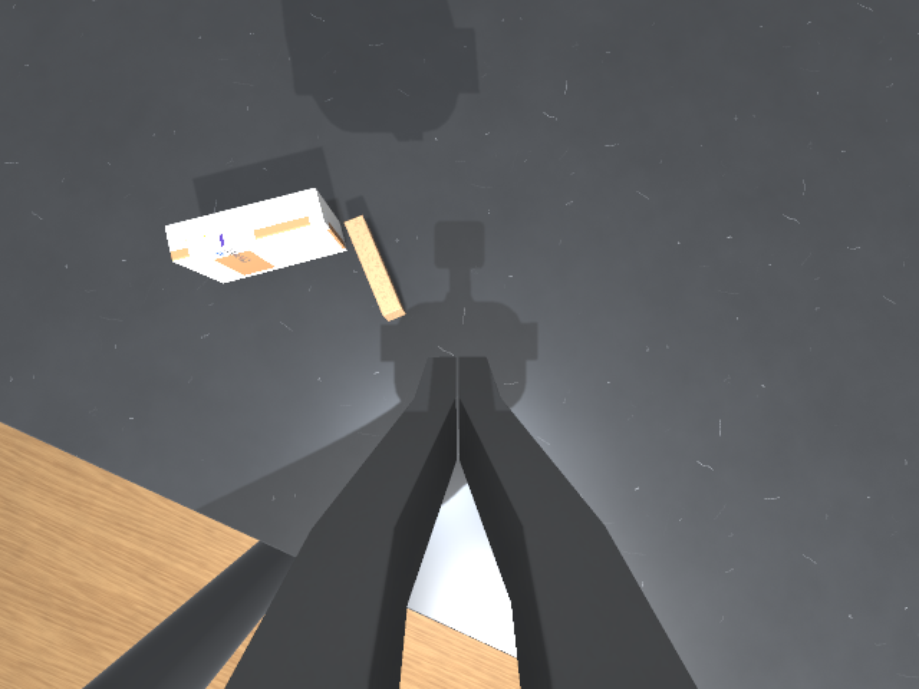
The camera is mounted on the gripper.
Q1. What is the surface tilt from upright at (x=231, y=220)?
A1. Approx. 90 degrees

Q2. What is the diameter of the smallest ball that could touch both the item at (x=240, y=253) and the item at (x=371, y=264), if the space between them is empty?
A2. Approx. 0.3 inches

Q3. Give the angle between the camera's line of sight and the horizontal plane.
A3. Approx. 84 degrees

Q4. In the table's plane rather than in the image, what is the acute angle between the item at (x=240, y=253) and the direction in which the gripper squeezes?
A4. Approx. 16 degrees

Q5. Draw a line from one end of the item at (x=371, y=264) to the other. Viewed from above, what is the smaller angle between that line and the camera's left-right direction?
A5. Approx. 67 degrees

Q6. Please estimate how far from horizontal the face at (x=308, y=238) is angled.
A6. Approx. 90 degrees

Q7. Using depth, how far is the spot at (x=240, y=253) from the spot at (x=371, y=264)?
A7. Approx. 3.4 inches

